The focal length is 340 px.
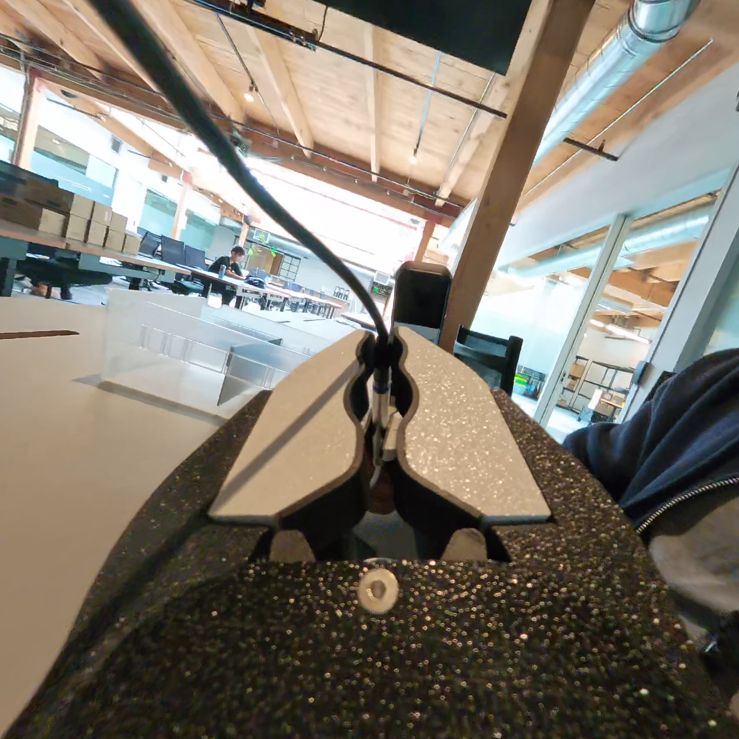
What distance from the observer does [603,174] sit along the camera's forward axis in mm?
3140

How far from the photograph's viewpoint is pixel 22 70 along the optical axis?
502.3 cm

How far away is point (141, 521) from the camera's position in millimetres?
64

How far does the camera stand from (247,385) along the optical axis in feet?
1.278

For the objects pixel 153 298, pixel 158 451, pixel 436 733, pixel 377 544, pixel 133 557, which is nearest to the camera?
pixel 436 733

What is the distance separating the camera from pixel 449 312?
1.764 meters

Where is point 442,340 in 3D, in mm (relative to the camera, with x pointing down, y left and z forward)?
(-157, -394, 1778)

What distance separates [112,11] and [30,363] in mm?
474

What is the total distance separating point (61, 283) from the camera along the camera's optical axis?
92.41 inches

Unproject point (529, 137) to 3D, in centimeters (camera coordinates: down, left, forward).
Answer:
(-114.1, -79.5, 160.8)

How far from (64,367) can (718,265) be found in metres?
2.635

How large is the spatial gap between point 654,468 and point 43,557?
466 millimetres

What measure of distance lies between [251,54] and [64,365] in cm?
552.6

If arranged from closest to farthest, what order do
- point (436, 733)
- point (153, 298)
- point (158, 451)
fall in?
point (436, 733) → point (158, 451) → point (153, 298)

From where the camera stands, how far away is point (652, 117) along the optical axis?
2.624 m

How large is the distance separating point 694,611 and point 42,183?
3.164 m

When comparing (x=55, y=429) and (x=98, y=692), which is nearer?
(x=98, y=692)

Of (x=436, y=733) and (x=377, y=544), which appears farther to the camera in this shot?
(x=377, y=544)

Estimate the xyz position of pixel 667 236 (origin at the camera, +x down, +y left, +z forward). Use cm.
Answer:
(-122.8, -276.0, 298.6)

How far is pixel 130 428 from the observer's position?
31.9cm

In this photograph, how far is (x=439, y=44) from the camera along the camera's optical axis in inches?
68.20

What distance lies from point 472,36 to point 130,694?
251.9 centimetres
